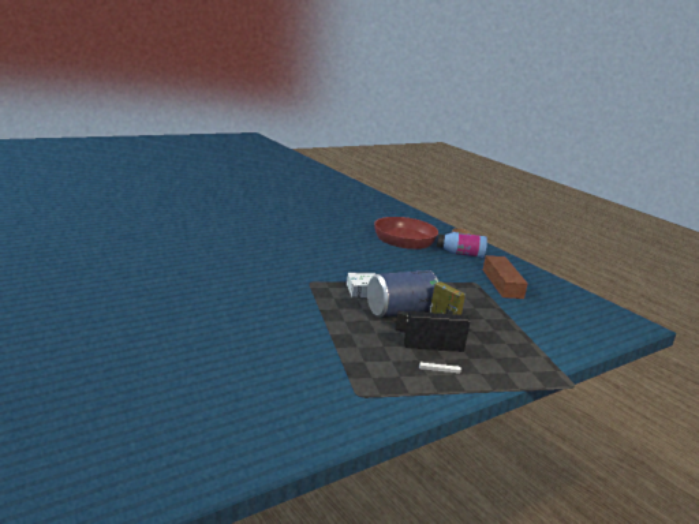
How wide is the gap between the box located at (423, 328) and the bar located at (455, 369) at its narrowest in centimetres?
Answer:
5.0 centimeters
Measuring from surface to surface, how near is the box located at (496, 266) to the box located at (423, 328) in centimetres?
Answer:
24.0 centimeters
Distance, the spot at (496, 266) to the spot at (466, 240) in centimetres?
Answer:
13.0 centimeters
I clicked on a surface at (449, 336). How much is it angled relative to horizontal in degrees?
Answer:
90 deg
